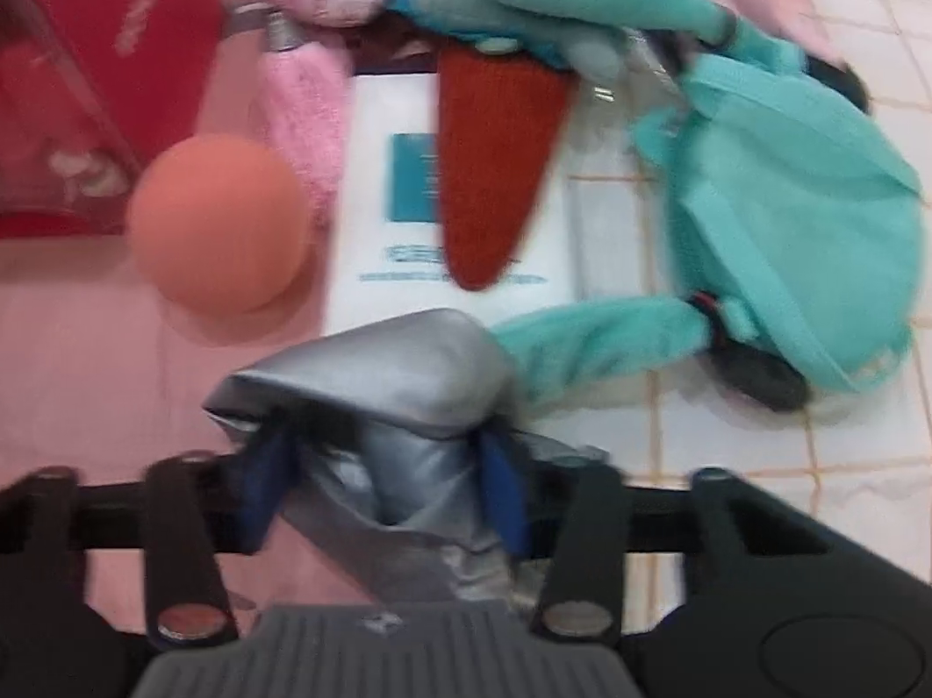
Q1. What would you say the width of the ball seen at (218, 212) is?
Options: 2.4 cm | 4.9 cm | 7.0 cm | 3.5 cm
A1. 4.9 cm

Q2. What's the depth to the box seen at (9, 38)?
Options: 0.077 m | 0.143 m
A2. 0.143 m

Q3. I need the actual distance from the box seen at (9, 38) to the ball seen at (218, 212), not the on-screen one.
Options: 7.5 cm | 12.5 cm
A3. 7.5 cm

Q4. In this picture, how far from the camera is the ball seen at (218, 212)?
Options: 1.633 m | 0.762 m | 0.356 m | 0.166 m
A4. 0.166 m

